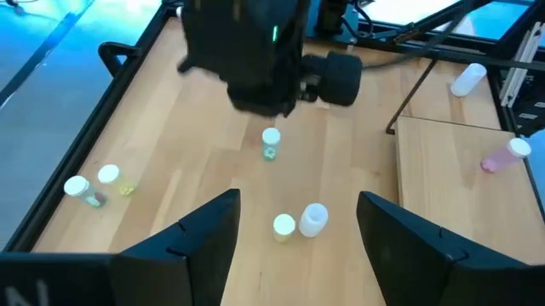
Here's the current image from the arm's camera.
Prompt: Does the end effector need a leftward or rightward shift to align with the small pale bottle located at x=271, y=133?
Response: left

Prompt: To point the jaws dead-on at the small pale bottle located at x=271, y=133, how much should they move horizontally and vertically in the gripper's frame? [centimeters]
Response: left 1.7, down 5.4

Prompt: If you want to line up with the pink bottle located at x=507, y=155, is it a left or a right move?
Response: right

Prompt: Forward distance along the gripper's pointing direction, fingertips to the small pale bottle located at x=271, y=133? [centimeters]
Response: 30.4

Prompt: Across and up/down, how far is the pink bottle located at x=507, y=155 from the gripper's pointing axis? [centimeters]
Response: right 31.6, down 7.6

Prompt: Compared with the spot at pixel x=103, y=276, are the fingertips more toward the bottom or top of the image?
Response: top

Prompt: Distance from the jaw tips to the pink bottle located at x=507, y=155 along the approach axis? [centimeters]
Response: 26.4

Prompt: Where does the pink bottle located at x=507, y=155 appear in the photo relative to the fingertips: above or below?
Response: above

